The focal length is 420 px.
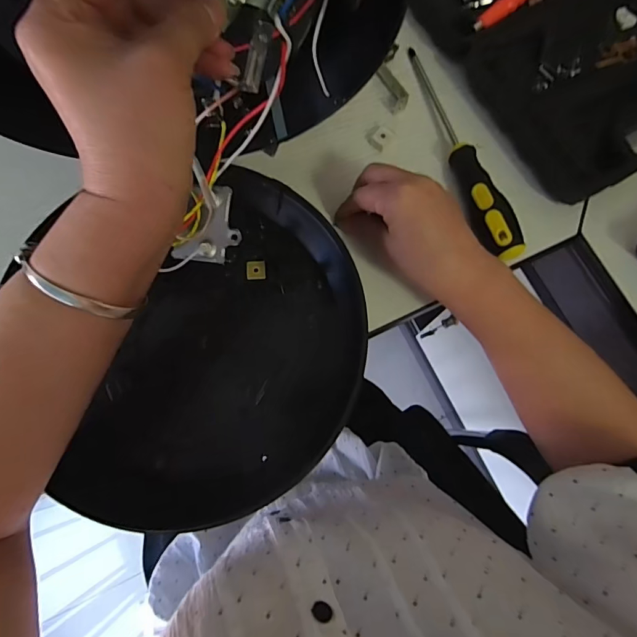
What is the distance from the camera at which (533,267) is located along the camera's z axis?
47.8 centimetres

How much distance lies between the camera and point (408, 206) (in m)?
0.277

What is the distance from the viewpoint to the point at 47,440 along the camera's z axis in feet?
0.712

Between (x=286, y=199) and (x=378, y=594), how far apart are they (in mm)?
267

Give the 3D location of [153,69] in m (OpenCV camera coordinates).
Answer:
(-0.065, -0.098, 0.164)

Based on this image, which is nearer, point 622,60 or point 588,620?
point 588,620

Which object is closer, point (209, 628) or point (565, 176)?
point (209, 628)

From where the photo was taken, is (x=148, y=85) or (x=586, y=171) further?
(x=586, y=171)

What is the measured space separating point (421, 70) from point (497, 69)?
67 millimetres

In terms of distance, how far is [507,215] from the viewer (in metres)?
0.325

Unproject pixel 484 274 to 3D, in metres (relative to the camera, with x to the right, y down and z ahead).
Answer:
(0.111, -0.029, 0.277)

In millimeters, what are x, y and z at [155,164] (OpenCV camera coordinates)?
(-71, -67, 181)

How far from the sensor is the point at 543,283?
0.471 metres

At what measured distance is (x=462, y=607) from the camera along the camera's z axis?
20.9 centimetres

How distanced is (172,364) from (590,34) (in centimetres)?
47.8

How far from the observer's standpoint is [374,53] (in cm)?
27.7

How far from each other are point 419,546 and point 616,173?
0.327m

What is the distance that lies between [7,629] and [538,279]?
52.6 centimetres

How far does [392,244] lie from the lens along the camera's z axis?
0.970 ft

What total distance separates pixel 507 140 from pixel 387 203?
0.562 ft

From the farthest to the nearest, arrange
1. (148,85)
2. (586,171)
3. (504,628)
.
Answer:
(586,171) → (504,628) → (148,85)

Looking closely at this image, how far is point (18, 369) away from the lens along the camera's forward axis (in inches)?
7.56

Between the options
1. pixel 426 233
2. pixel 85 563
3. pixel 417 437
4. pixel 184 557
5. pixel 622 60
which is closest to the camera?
pixel 426 233
